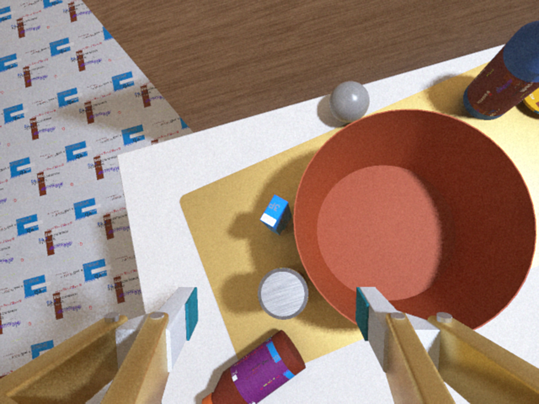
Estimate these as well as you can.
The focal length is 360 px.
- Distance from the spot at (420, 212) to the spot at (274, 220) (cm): 22.3 cm
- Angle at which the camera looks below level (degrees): 78°
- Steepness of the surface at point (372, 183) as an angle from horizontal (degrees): 0°
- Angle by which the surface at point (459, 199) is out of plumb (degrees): 16°
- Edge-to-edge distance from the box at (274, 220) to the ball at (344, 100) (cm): 15.1 cm
